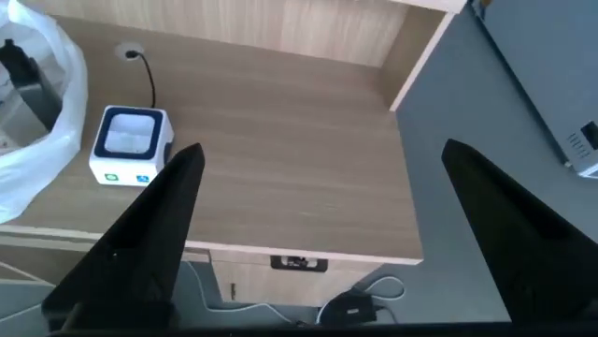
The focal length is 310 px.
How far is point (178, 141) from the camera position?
0.53 metres

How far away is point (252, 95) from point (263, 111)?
4.8 cm

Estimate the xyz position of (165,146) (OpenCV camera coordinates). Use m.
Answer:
(-0.216, -0.033, 0.501)

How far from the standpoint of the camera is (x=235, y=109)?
59.4 centimetres

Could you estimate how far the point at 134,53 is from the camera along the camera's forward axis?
2.032 feet

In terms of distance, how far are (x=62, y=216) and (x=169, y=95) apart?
0.892 feet

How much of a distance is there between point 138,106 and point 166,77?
0.09 metres

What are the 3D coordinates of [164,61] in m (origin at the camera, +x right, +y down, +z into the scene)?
(-0.271, -0.216, 0.623)

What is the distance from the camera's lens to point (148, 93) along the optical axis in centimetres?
57.4

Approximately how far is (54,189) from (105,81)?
0.755ft

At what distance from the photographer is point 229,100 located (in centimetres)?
60.2

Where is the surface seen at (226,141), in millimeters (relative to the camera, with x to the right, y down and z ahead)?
(-127, -44, 550)

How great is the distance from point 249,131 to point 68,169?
29.3 centimetres

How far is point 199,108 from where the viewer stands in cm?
57.9

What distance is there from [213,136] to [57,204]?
252mm

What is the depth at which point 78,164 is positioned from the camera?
0.47 metres

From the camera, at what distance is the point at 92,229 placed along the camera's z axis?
0.43 m

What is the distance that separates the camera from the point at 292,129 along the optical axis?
1.962ft
